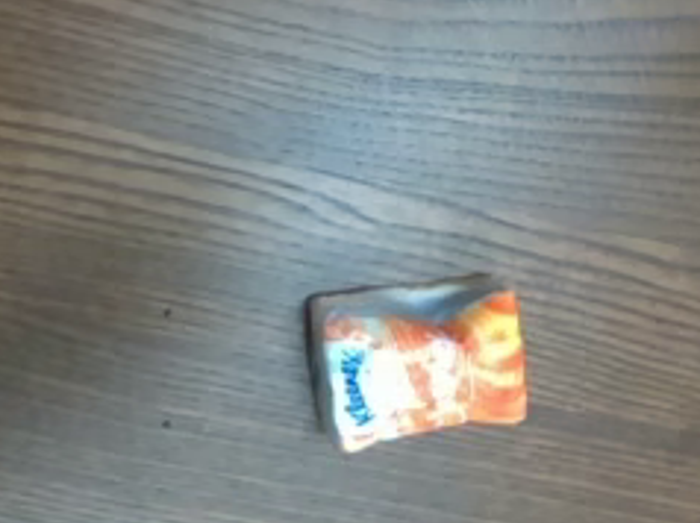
The distance from the camera to the small orange packet near (416, 345) is 341mm.
The small orange packet near (416, 345) is approximately 76mm in width.
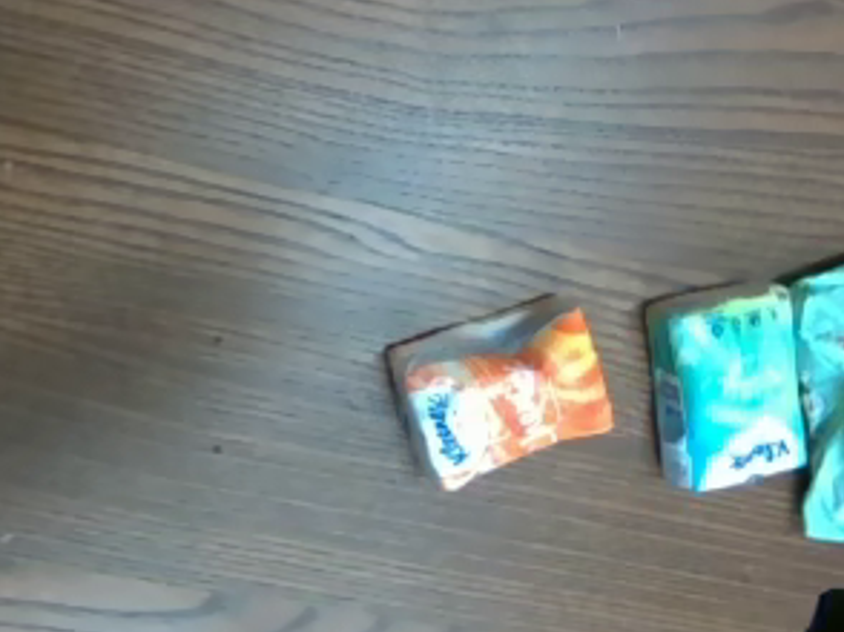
The distance from the camera to the small orange packet near (500, 377) is 341mm.
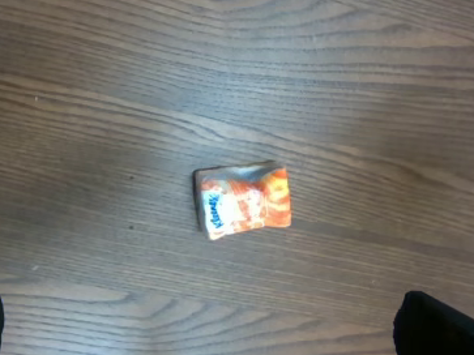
The distance from the camera to the small orange packet near (242, 192) is 341mm.
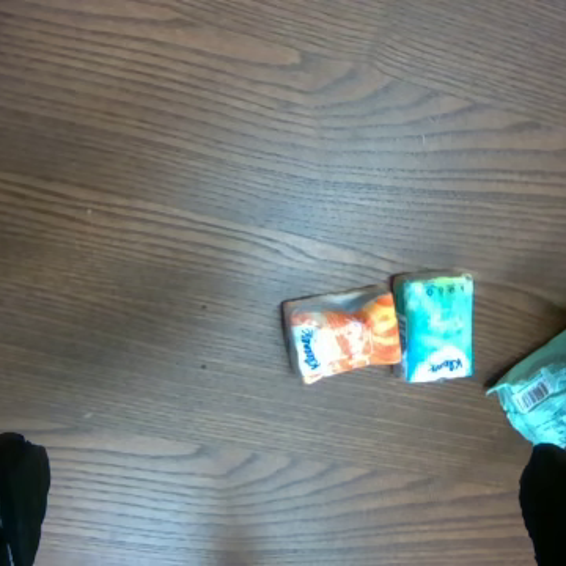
The distance from the camera to the small orange packet near (341, 324) is 341mm.
